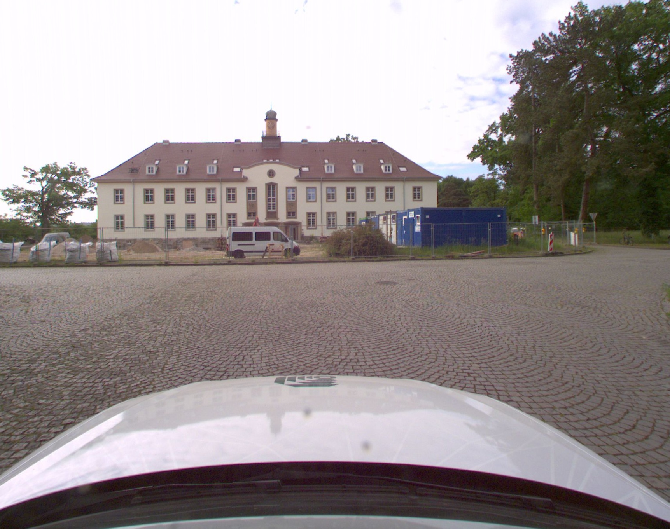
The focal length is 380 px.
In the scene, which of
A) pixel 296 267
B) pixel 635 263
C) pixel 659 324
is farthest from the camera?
pixel 635 263

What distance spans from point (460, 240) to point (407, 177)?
107ft

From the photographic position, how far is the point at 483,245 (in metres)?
25.9

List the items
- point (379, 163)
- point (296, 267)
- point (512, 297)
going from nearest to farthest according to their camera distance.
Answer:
point (512, 297) < point (296, 267) < point (379, 163)

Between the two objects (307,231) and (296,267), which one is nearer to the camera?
(296,267)

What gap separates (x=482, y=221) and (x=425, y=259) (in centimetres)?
746

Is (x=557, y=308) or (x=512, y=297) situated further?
(x=512, y=297)

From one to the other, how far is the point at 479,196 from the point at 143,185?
59420 millimetres

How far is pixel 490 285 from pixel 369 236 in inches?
485

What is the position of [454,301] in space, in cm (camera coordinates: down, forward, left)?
(76, 863, -257)

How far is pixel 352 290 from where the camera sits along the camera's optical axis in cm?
1021

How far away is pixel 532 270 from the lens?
14.9 m

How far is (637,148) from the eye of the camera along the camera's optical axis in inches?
1537

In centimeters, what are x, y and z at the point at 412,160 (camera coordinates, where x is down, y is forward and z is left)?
(-1657, 6061, -1207)

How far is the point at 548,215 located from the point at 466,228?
2249 centimetres

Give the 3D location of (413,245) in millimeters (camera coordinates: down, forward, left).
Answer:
(-1408, 27077, -5379)

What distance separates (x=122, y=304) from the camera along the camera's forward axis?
26.6 ft

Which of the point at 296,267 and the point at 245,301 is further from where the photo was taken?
the point at 296,267

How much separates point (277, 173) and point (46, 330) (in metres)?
50.4

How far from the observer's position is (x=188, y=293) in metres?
9.70

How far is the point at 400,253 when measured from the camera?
24.3m

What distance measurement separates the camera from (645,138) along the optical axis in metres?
36.1

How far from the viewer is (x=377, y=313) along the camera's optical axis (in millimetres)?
7217
